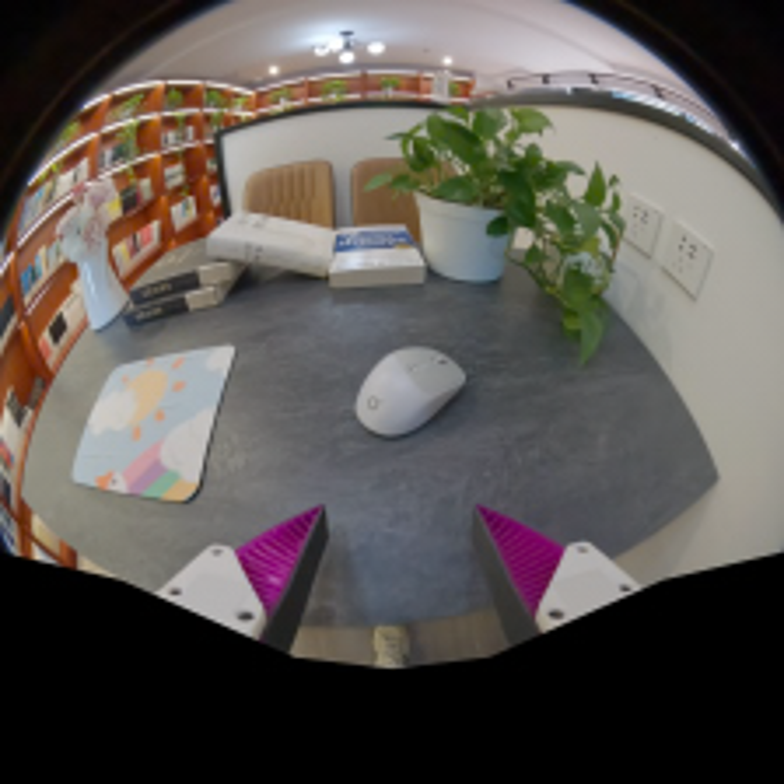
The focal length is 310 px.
**Question:** Given a 100mm finger opening, is the white mouse narrow enough?
**Answer:** yes

**Question:** To get the potted plant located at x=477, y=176 onto the white mouse, is the required image direction down or up?
**Answer:** down

